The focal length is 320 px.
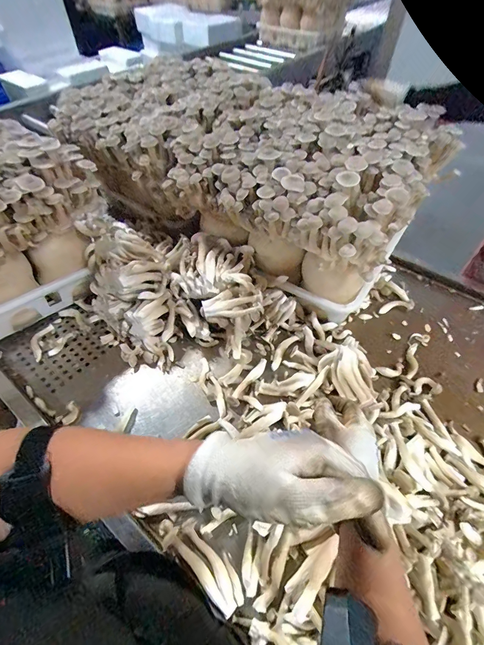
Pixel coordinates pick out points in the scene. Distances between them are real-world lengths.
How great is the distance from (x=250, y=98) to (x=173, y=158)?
0.310 meters

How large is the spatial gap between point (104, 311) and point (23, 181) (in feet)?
0.977

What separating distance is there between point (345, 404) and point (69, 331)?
2.157 ft

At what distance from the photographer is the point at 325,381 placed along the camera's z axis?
0.615 metres

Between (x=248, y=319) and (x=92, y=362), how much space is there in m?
0.361

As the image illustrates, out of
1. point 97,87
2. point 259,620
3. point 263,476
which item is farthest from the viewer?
point 97,87

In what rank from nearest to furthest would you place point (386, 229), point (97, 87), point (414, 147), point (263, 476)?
point (263, 476), point (386, 229), point (414, 147), point (97, 87)

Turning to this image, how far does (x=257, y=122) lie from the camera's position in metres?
0.724

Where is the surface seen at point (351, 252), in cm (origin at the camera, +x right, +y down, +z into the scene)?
(17.9, -11.4, 52.2)

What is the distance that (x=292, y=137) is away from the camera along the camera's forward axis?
2.227ft

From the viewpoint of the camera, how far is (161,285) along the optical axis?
697mm

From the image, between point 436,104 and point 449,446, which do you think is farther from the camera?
point 436,104

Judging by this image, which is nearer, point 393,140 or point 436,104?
point 393,140

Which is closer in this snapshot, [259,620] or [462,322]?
[259,620]

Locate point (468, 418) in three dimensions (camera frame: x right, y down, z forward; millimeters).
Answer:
(441, 187, 623)

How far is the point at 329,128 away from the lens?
653mm

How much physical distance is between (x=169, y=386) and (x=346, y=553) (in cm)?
46.6

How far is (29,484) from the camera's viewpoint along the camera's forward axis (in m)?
0.246

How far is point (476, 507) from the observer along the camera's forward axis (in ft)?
1.579

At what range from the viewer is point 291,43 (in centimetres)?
209.0

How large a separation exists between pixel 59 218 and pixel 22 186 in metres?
0.083

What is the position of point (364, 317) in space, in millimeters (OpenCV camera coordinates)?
(296, -13, 775)

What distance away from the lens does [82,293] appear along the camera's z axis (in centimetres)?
81.0
